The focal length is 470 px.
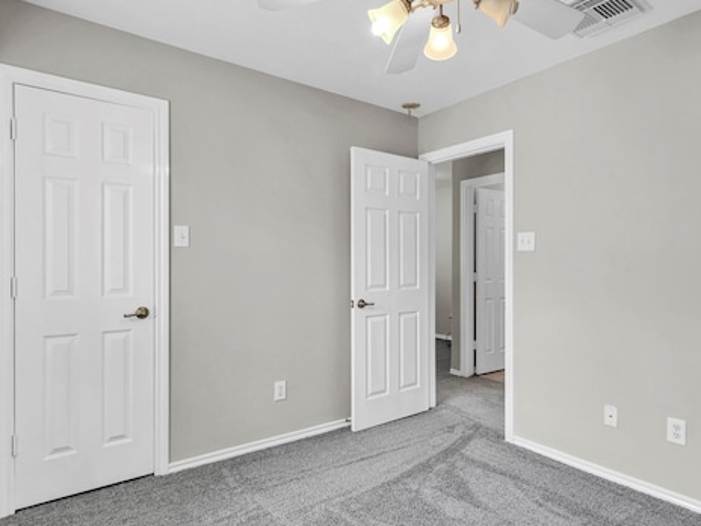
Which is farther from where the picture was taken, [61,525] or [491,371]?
[491,371]

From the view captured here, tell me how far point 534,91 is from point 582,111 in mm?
378

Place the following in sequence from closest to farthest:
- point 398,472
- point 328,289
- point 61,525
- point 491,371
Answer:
point 61,525, point 398,472, point 328,289, point 491,371

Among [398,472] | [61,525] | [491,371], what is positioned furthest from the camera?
[491,371]

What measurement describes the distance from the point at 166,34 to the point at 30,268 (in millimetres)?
1388

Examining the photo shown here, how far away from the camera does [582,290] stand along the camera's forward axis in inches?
108

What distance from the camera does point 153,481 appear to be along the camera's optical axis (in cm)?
258

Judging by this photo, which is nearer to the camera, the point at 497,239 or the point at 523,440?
the point at 523,440

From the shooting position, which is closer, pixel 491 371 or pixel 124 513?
pixel 124 513

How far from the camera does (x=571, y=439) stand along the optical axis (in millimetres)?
2784

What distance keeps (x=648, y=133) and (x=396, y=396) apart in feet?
7.71

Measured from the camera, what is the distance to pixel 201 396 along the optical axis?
2.80m

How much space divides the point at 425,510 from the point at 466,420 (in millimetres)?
1363

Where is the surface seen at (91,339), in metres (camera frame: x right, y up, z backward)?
(-1.31, -0.39, -2.45)

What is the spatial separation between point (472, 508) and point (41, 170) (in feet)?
8.63

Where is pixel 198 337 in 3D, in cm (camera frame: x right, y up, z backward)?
(-88, -44, -279)

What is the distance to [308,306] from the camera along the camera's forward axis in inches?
129

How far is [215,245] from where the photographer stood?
2.86 m

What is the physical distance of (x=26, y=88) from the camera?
2.30 meters

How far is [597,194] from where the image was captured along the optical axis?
8.78 ft

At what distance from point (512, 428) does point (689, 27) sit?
96.9 inches

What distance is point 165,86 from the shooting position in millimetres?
2700

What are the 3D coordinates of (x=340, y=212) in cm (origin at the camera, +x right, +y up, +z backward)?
(-7, 36, -343)
